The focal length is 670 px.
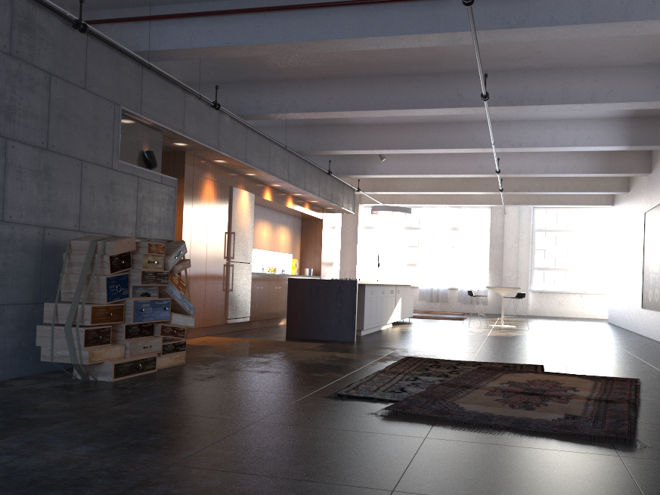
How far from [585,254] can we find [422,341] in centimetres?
1383

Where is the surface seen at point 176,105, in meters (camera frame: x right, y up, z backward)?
(-1.90, 1.76, -8.41)

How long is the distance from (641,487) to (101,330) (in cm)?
441

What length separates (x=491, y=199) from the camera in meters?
20.7

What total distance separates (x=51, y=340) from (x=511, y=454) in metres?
3.92

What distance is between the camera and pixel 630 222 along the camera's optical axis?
16539mm

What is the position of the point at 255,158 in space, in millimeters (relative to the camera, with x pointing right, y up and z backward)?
(-1208, 1435, -10886)

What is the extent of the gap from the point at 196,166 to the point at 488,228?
1543 cm

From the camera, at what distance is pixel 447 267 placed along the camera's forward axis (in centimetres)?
2356

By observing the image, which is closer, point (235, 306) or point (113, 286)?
point (113, 286)

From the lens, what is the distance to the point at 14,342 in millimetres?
5765

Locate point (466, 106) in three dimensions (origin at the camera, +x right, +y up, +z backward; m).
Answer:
(1.94, 2.00, -9.56)

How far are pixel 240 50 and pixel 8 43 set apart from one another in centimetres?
256

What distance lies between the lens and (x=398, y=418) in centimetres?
458

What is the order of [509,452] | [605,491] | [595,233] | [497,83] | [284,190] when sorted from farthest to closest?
[595,233] > [284,190] > [497,83] > [509,452] > [605,491]

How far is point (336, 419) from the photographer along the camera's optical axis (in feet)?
14.7

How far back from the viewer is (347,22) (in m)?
7.08

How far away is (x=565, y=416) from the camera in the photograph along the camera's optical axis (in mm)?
4653

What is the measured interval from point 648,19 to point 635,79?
9.57ft

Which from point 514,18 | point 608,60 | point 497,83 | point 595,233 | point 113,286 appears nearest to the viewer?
point 113,286

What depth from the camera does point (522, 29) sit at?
6.63 m

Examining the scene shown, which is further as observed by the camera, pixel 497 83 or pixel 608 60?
pixel 497 83

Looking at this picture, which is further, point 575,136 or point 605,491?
point 575,136
